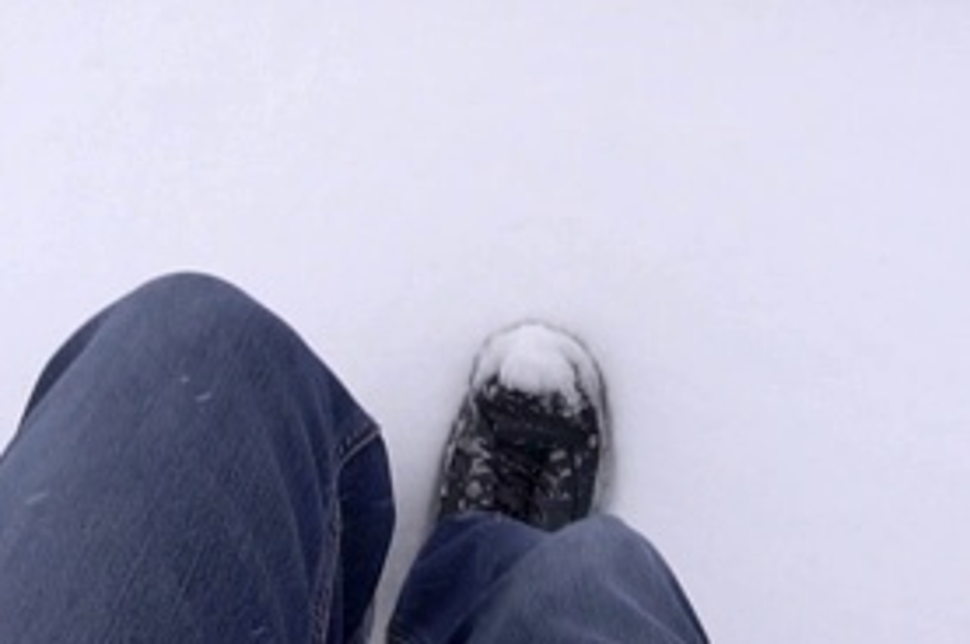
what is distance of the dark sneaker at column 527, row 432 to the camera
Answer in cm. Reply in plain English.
The dark sneaker at column 527, row 432 appears at a camera distance of 90.1 cm.

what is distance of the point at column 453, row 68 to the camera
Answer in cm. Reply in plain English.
The point at column 453, row 68 appears at a camera distance of 94.0 cm.

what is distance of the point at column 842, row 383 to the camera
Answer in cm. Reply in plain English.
The point at column 842, row 383 appears at a camera distance of 93.5 cm.

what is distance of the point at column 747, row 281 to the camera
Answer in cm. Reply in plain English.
The point at column 747, row 281 appears at a camera distance of 93.7 cm.

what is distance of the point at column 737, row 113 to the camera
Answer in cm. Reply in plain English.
The point at column 737, row 113 appears at a camera distance of 93.4 cm.

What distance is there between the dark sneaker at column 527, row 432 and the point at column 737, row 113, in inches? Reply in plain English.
The point at column 737, row 113 lies at a distance from the dark sneaker at column 527, row 432 of about 9.4 in.

